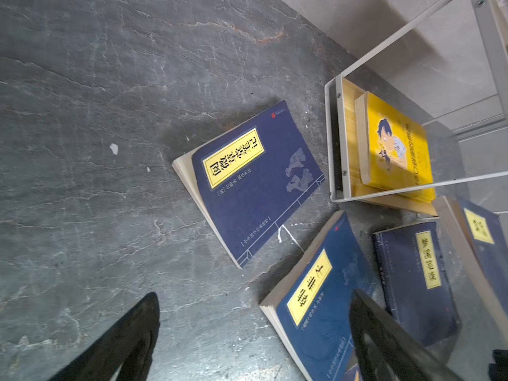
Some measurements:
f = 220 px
The navy book at [411, 264] lies to the gripper's right.
The arm brings its fingertips to the yellow title label at [244, 149] by translating the gripper 1.0 cm to the left, 0.6 cm up and 18.5 cm forward.
The navy book at [411, 264] lies ahead of the gripper tips, along the gripper axis, by 21.3 cm.
Of the yellow cartoon-cover book at [394, 150] and the blue book at [250, 175], the fingertips are closer to the blue book.
